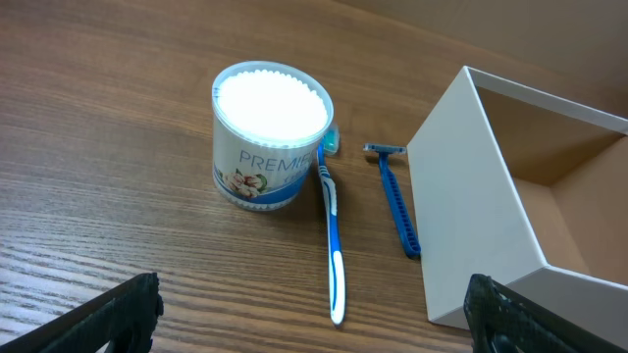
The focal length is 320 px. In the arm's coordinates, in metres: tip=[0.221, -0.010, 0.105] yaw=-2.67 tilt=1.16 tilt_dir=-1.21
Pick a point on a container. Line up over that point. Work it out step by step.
Container: at (260, 163)
Going straight down, the gripper lands: below the picture
Gap right in the picture ≈ -0.018 m
Gap up in the picture ≈ 0.100 m
Picture right, in the arm's axes = (cos(yaw), sin(yaw)) = (cos(-2.67), sin(-2.67)) = (-0.891, -0.454)
Picture up, in the arm's axes = (-sin(yaw), cos(yaw)) = (0.454, -0.891)
Move = gap right × picture right + gap up × picture up = -0.018 × (-0.891, -0.454) + 0.100 × (0.454, -0.891) = (0.061, -0.081) m
Target = tip + move = (0.221, -0.010) + (0.061, -0.081) = (0.282, -0.091) m
Distance to move = √(0.061² + (-0.081)²) = 0.101 m
Lined up already (within 0.02 m)? 0.101 ≥ 0.02, so no
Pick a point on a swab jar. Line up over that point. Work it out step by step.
Swab jar: at (271, 102)
Going straight down, the gripper lands: below the picture
Gap right in the picture ≈ -0.018 m
Gap up in the picture ≈ 0.136 m
Picture right, in the arm's axes = (cos(yaw), sin(yaw)) = (cos(-2.67), sin(-2.67)) = (-0.891, -0.454)
Picture up, in the arm's axes = (-sin(yaw), cos(yaw)) = (0.454, -0.891)
Move = gap right × picture right + gap up × picture up = -0.018 × (-0.891, -0.454) + 0.136 × (0.454, -0.891) = (0.078, -0.113) m
Target = tip + move = (0.221, -0.010) + (0.078, -0.113) = (0.299, -0.123) m
Distance to move = √(0.078² + (-0.113)²) = 0.137 m
Lined up already (within 0.02 m)? 0.137 ≥ 0.02, so no
